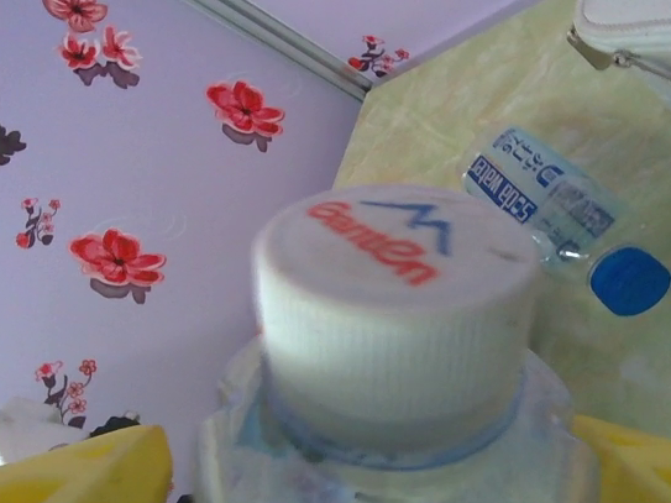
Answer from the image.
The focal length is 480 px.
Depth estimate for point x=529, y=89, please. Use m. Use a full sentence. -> The camera sees point x=529, y=89 at a depth of 0.398 m.
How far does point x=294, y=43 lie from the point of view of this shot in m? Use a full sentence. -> Point x=294, y=43 is at a depth of 0.710 m.
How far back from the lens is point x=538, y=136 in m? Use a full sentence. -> Point x=538, y=136 appears at a camera distance of 0.368 m.
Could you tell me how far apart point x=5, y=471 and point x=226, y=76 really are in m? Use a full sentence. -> The 3D distance between point x=5, y=471 and point x=226, y=76 comes to 0.690 m.
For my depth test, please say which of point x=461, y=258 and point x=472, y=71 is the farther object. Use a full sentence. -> Between point x=461, y=258 and point x=472, y=71, the one lying at greater depth is point x=472, y=71.
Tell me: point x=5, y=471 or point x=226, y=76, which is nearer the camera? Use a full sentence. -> The nearer to the camera, of point x=5, y=471 and point x=226, y=76, is point x=5, y=471.
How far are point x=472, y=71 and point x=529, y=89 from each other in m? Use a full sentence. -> As the crow flies, point x=472, y=71 to point x=529, y=89 is 0.102 m.
